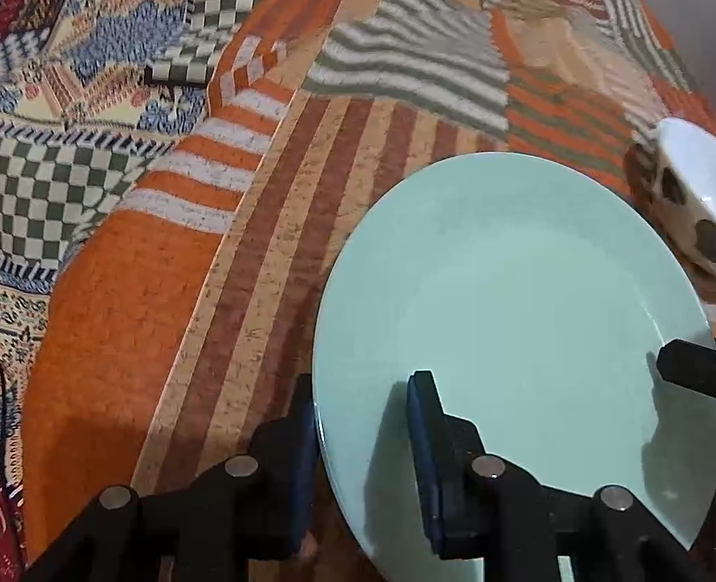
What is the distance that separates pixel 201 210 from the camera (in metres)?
0.177

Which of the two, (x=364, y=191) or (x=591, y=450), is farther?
(x=364, y=191)

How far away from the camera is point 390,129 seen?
20.4 centimetres

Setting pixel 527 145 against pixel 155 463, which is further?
pixel 527 145

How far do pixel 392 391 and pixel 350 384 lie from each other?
0.013m

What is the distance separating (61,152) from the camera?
0.820 ft

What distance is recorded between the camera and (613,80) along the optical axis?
311 mm

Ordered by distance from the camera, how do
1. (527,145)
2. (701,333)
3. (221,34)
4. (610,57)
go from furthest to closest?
(610,57), (221,34), (527,145), (701,333)

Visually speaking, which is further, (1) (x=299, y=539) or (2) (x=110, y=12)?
(2) (x=110, y=12)

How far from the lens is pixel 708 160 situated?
23.8 centimetres

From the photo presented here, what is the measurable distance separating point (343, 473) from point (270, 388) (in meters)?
0.055

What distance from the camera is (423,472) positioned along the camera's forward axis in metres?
0.084

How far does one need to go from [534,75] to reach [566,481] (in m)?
0.269

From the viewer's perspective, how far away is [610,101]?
0.278 m

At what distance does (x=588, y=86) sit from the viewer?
0.282 m

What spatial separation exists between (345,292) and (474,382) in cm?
5.2

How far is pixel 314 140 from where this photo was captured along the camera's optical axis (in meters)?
0.198

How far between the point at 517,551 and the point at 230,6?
1.322 feet

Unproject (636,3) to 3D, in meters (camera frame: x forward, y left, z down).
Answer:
(0.478, -0.470, -0.484)

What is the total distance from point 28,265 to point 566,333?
349 millimetres

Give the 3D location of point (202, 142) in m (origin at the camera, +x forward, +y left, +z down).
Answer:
(0.190, 0.077, -0.072)

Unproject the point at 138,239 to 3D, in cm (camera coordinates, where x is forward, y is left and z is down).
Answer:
(16.6, 9.5, -2.2)

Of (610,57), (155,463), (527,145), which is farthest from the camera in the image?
(610,57)
